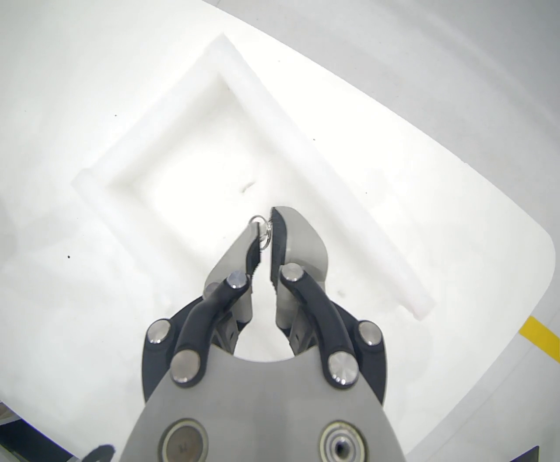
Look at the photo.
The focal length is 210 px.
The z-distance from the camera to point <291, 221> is 10.8cm.
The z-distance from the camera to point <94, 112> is 19.4cm.
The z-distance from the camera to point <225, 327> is 7.7cm.
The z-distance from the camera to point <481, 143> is 74.8cm.
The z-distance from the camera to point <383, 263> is 18.8cm.
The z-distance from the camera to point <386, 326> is 20.2cm.
